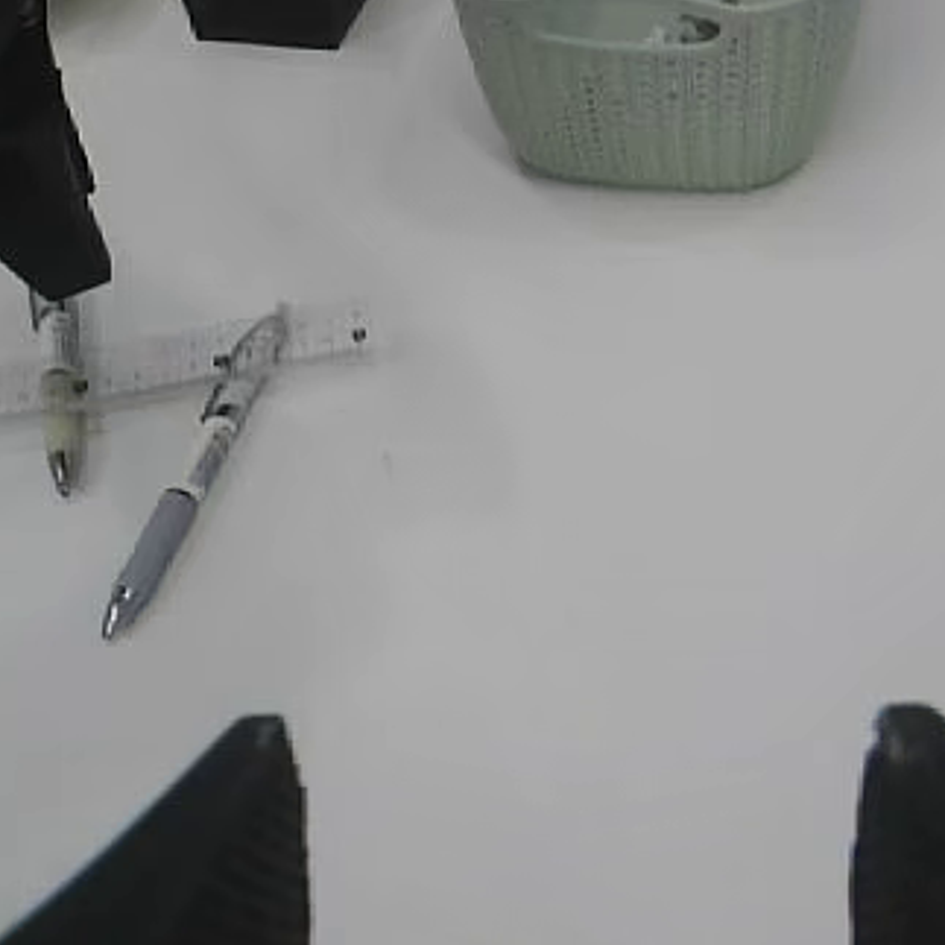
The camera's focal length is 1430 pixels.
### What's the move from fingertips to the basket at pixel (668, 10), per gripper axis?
Roughly 0.044 meters right, 0.003 meters up and 0.439 meters forward.

